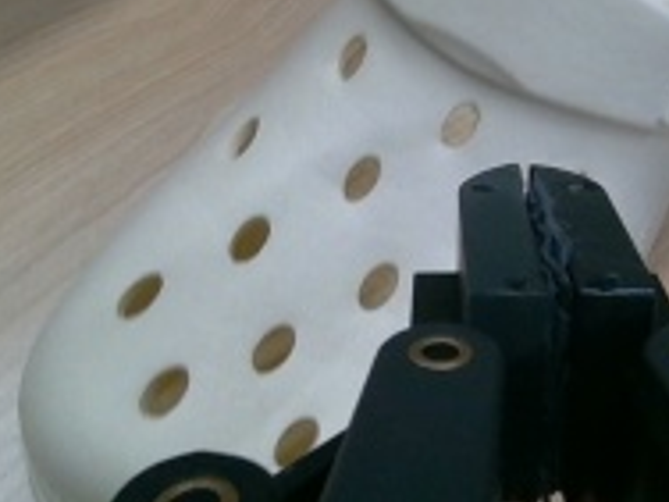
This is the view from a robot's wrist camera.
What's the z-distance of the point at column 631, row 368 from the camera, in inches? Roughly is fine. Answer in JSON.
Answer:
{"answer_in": 3}
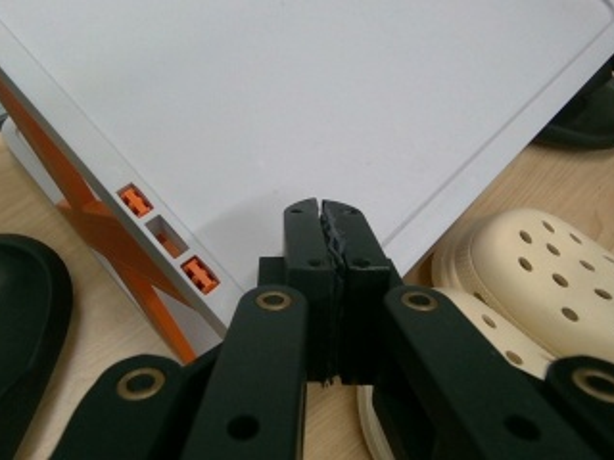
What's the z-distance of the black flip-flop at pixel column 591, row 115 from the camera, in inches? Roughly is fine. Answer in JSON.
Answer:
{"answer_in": 16}
